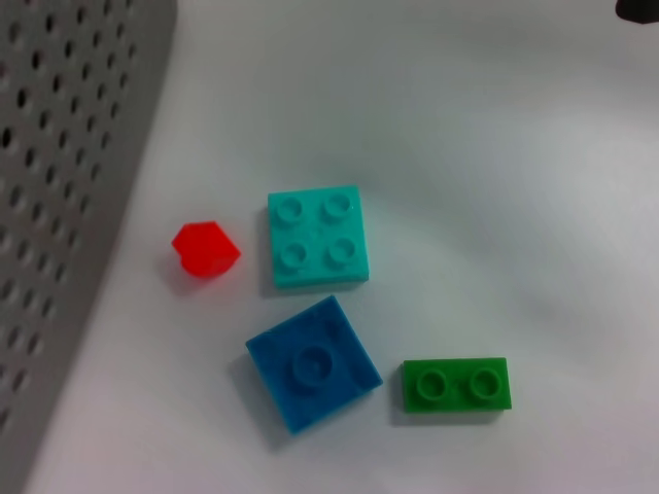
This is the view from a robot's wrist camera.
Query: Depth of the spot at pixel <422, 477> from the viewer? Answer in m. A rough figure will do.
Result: 0.19 m.
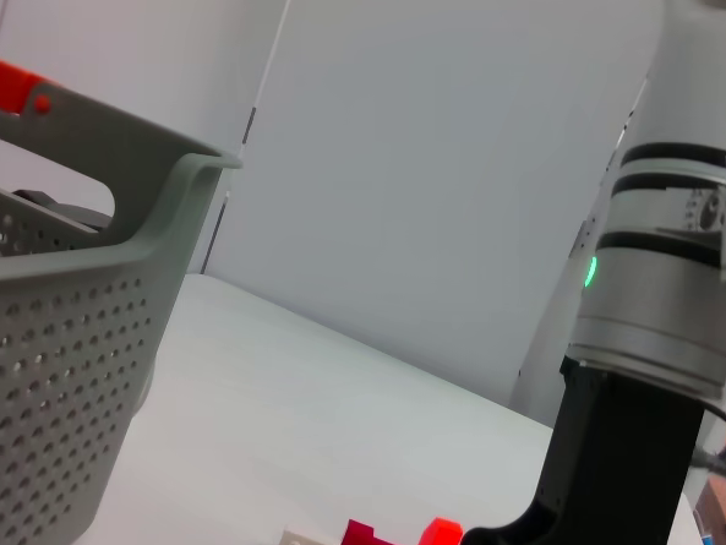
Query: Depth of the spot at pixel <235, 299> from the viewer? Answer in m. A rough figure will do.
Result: 0.85 m.
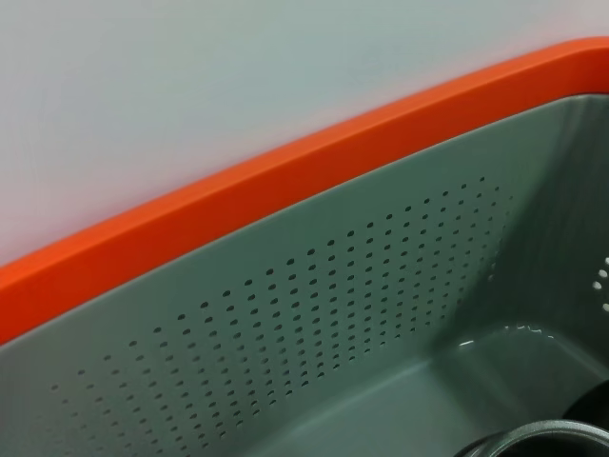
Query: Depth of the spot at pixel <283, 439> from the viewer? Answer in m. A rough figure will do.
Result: 0.33 m.
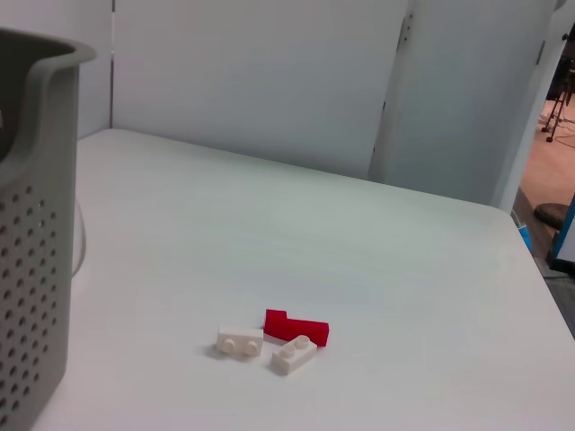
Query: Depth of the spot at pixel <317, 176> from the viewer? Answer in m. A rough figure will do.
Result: 0.77 m.
